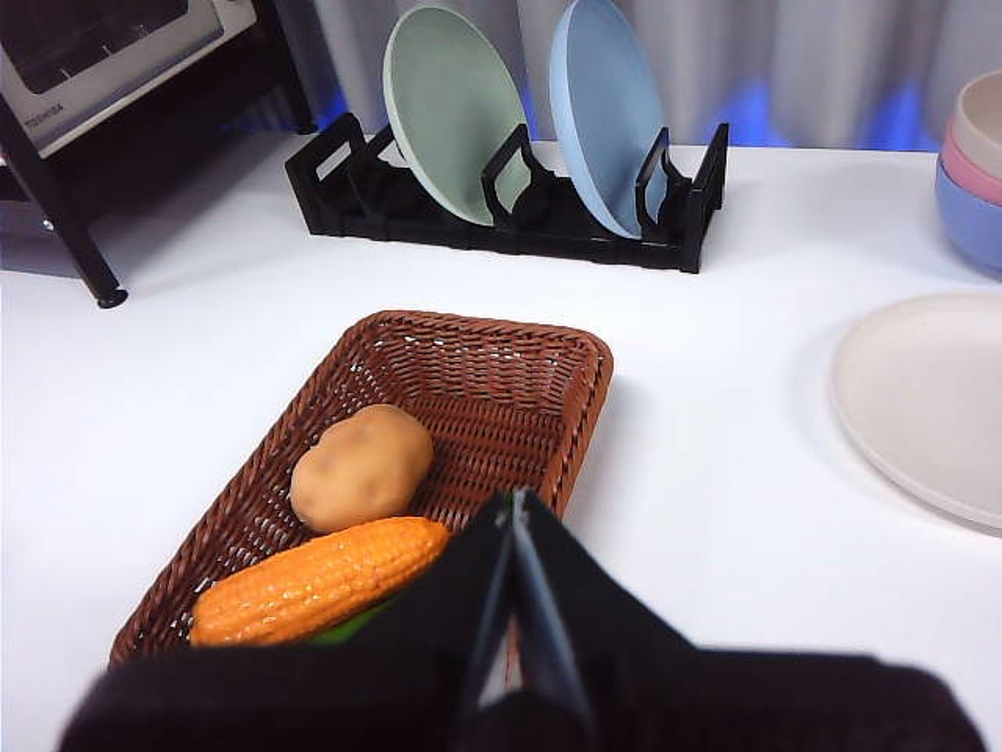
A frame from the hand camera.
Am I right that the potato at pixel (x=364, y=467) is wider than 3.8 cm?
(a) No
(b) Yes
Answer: (b) Yes
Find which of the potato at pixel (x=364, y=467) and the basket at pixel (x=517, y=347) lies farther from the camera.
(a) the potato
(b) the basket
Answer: (b) the basket
